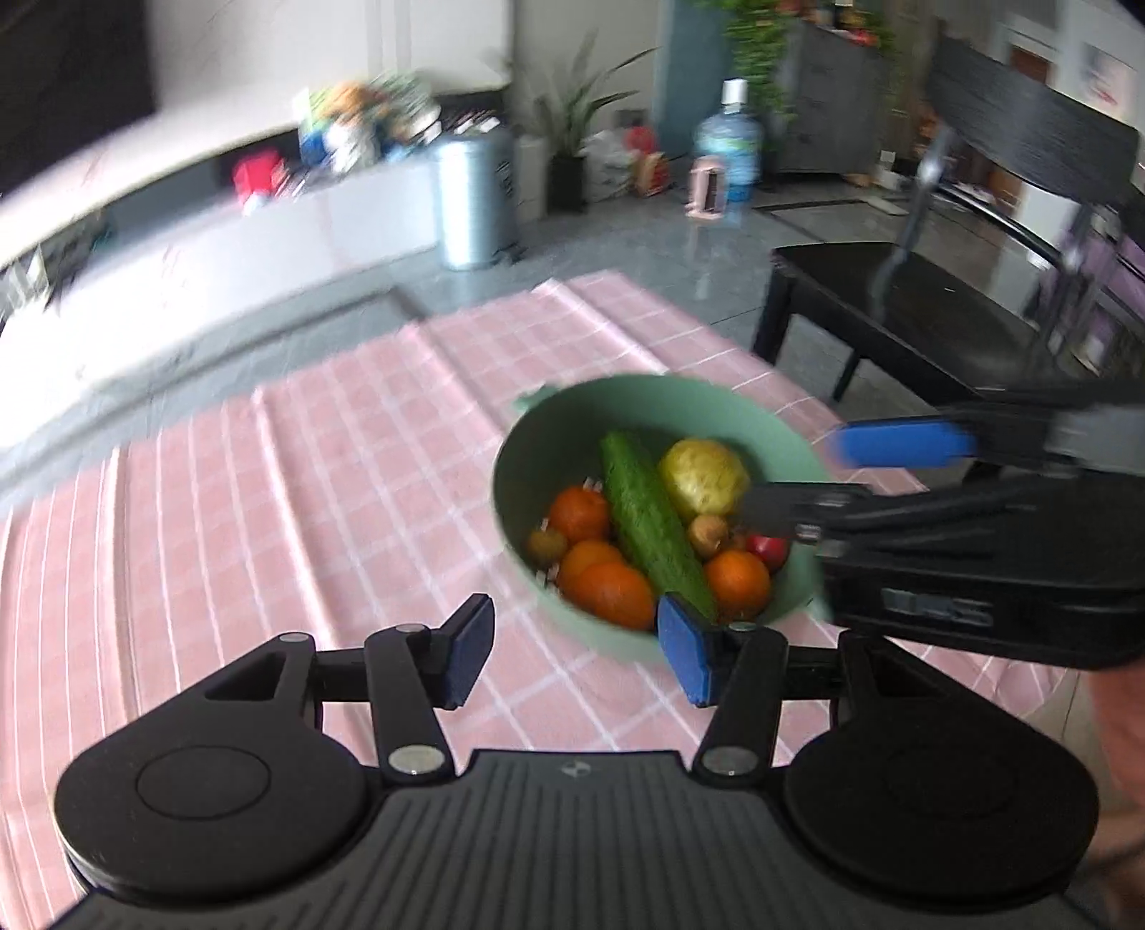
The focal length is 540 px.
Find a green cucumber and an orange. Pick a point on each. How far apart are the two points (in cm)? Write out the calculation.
Green cucumber: pixel (653, 541), depth ≈ 29.0 cm
Orange: pixel (737, 579), depth ≈ 28.6 cm
Difference across the image ≈ 5.3 cm
Depth difference = 29.0 - 28.6 = 0.4 cm
Total distance = √(difference across the image² + depth difference²) = √(5.3² + 0.4²) = 5.3 cm
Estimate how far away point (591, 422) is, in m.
0.35
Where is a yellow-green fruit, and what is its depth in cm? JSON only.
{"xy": [701, 473], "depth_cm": 32.1}
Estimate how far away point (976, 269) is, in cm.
217.0
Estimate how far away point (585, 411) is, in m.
0.34
